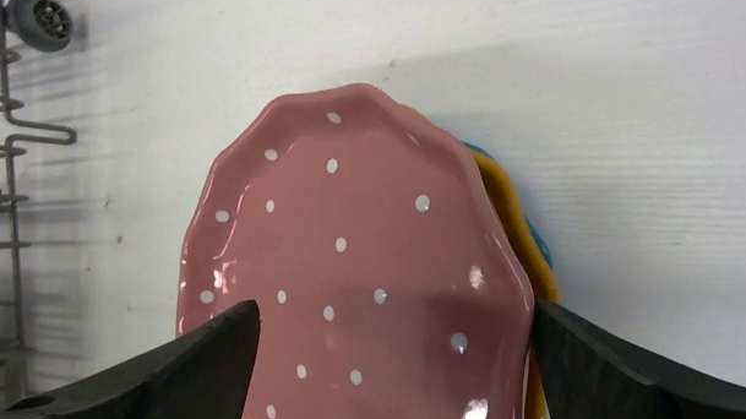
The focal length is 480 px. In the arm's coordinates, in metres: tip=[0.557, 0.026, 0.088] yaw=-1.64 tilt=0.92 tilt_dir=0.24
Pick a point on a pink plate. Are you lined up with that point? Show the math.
Pink plate: pixel (357, 298)
Going straight down, the gripper lands at: (417, 306)
Error right in the image ~ -0.026 m
Error up in the image ~ 0.002 m
Image right, in the arm's axes = (cos(yaw), sin(yaw)) = (cos(-1.64), sin(-1.64)) = (-0.069, -0.998)
Image up, in the arm's axes = (-sin(yaw), cos(yaw)) = (0.998, -0.069)
Move = error right * image right + error up * image up = -0.026 * (-0.069, -0.998) + 0.002 * (0.998, -0.069) = (0.004, 0.026) m
Target = tip + move = (0.557, 0.026) + (0.004, 0.026) = (0.561, 0.052) m
Length of the move = sqrt(0.004**2 + 0.026**2) = 0.026 m
Lined up (within 0.02 m)? 0.026 >= 0.02, so no
